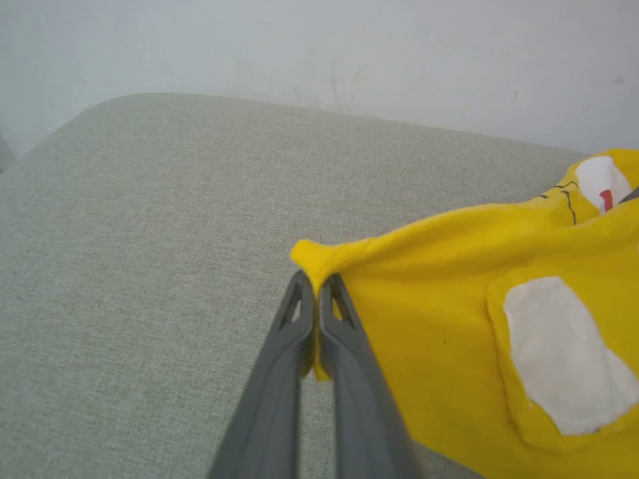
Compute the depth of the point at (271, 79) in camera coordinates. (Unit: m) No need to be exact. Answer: 0.53 metres
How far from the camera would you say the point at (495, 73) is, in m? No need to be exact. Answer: 0.46 metres
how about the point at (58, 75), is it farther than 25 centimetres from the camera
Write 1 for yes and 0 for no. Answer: 1
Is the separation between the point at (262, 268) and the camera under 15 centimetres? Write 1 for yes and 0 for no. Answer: 0
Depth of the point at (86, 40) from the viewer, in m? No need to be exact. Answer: 0.53 metres
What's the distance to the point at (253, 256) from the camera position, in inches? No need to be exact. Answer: 9 inches
